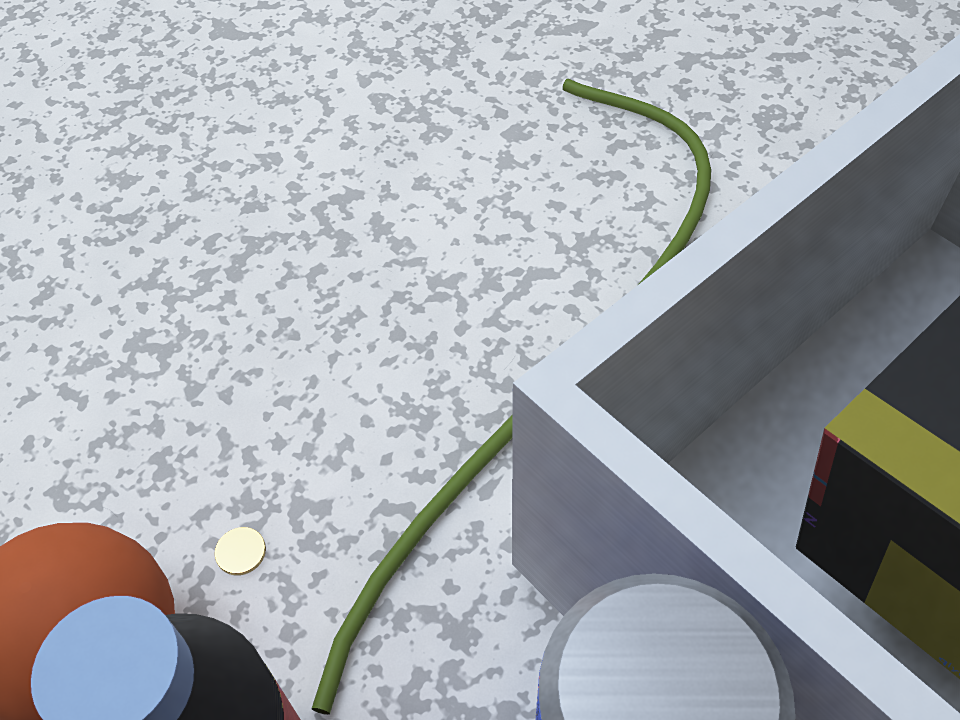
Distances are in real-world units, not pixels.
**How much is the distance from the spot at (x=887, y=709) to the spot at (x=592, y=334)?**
About 116 millimetres.

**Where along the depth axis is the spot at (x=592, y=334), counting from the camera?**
Approximately 272 millimetres.

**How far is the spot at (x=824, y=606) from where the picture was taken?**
Depth: 226 millimetres.

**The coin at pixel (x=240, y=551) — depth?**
365 millimetres.

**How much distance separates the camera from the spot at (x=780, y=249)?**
It's 313 millimetres away.

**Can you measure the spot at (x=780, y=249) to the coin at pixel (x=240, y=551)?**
roughly 218 millimetres

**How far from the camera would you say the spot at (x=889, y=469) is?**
About 241 millimetres.

